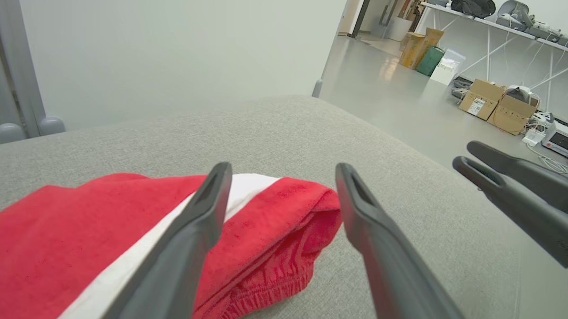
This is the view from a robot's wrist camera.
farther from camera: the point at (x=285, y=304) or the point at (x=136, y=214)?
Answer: point at (x=285, y=304)
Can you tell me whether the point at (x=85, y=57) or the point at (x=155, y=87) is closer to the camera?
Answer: point at (x=85, y=57)
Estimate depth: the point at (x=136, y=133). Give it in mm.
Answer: 313
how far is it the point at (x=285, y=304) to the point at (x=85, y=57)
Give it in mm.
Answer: 575
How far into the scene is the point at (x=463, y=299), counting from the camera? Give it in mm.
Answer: 247
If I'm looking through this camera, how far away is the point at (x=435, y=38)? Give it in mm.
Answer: 3491
